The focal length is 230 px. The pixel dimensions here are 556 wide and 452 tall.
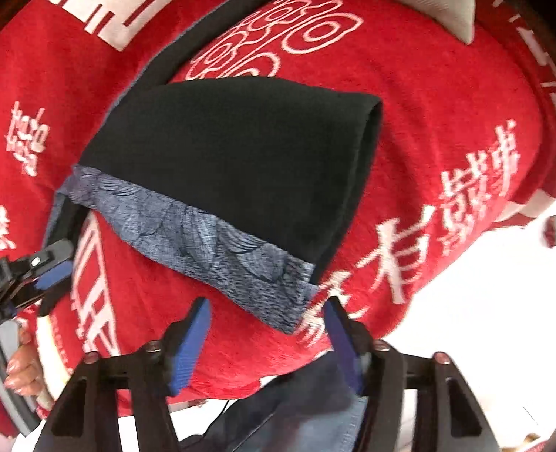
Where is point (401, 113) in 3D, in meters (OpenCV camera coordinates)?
(0.075, -0.070, 0.112)

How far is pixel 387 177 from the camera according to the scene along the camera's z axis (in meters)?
0.117

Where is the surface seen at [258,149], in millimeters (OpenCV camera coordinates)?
(-10, -40, 113)

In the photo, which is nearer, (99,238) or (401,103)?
(401,103)

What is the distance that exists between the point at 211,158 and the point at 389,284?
0.423ft

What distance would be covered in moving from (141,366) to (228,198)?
9.1cm

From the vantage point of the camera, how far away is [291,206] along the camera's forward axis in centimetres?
10.8

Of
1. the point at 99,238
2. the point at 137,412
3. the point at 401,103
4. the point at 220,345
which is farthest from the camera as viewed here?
the point at 99,238

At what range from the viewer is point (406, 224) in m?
0.116

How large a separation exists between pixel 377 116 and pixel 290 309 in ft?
0.373

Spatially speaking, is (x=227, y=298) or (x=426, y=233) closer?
(x=426, y=233)

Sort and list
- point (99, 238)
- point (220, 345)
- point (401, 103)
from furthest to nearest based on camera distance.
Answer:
point (99, 238), point (220, 345), point (401, 103)

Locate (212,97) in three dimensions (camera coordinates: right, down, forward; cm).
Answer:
(-4.0, -8.1, 12.2)

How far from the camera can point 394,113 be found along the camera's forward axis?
0.113 meters

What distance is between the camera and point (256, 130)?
4.45 inches

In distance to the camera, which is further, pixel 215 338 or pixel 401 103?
pixel 215 338

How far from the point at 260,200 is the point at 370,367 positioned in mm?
90

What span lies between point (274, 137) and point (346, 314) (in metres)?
0.092

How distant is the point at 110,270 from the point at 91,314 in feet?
0.313

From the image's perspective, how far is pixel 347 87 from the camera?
12.4 cm

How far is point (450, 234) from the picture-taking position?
0.401ft

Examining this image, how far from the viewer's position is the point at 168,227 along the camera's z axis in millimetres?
139

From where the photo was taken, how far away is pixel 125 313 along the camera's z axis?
6.99 inches
